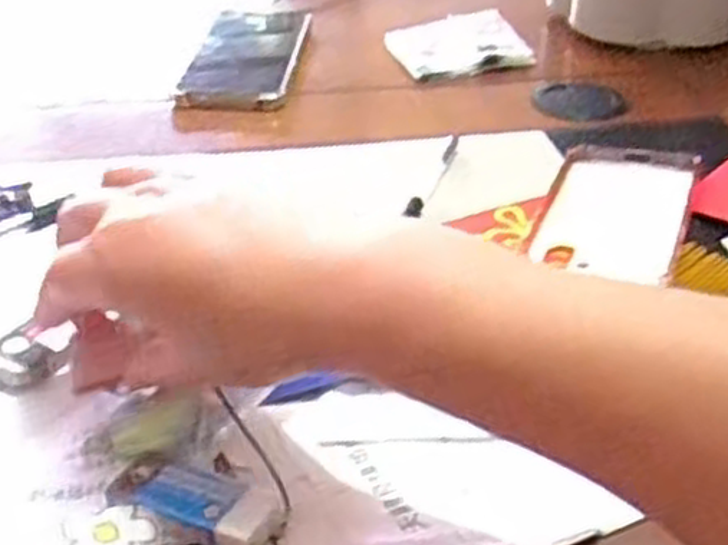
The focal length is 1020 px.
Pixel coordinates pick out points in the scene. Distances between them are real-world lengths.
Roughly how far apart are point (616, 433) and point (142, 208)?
0.589 feet

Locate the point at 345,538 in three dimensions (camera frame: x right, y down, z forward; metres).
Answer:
(-0.007, 0.093, 0.356)

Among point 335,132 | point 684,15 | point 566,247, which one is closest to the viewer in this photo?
point 566,247

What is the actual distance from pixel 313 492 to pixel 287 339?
0.080m

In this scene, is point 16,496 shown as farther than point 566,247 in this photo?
No

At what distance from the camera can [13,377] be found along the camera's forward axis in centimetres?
42.9

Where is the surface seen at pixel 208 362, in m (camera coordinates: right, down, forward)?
(-0.052, 0.030, 0.344)

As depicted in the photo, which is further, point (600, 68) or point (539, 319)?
point (600, 68)

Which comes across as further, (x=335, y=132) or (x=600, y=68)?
(x=600, y=68)

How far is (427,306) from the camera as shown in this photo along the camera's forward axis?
0.299 metres

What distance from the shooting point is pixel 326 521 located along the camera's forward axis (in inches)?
14.28

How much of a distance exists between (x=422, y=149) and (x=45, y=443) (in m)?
0.300

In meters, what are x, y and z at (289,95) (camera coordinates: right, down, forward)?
(-0.050, -0.119, 0.691)

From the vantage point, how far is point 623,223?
0.529 m

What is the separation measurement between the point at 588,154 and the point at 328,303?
0.334m

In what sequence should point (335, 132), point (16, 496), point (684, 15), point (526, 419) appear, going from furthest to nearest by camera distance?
point (684, 15)
point (335, 132)
point (16, 496)
point (526, 419)

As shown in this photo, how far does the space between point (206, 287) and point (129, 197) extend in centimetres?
5.9

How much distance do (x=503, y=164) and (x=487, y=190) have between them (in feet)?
0.108

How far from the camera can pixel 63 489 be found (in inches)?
15.03

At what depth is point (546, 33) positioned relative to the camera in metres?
0.844

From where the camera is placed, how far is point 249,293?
324mm

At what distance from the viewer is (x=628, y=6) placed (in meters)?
0.760

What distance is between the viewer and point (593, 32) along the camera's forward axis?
782 millimetres
